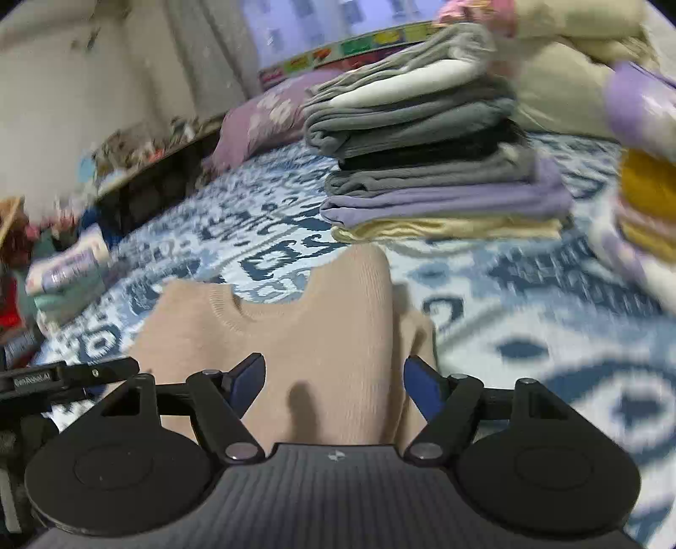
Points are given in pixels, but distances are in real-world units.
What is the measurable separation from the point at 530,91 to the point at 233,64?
5.367 feet

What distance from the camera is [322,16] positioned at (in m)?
1.21

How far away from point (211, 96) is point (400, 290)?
1904 mm

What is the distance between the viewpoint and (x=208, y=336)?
25.5cm

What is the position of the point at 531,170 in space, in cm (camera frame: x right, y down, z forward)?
(19.5, -11.5, 25.4)

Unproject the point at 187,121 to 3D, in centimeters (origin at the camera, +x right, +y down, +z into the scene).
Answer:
(-96.2, -107.7, 170.1)

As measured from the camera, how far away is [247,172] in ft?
3.28

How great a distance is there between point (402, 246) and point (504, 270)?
11.8 cm

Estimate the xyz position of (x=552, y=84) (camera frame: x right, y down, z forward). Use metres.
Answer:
(0.431, -0.399, 0.413)

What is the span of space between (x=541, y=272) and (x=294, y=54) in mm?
1736

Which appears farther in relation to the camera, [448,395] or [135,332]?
[135,332]

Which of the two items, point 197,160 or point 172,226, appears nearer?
point 172,226

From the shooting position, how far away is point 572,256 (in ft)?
0.79

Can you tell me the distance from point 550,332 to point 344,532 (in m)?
0.22

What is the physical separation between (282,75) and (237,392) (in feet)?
6.00

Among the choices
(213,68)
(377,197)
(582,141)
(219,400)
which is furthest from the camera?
(213,68)

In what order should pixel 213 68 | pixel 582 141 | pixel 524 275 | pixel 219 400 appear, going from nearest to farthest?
pixel 219 400 < pixel 524 275 < pixel 582 141 < pixel 213 68

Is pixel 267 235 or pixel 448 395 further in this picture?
pixel 267 235

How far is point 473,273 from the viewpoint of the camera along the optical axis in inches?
10.75

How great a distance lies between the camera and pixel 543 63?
394 millimetres

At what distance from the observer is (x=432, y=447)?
0.06 m

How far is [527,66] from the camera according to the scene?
1.404 ft

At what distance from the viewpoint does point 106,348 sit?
0.36 metres
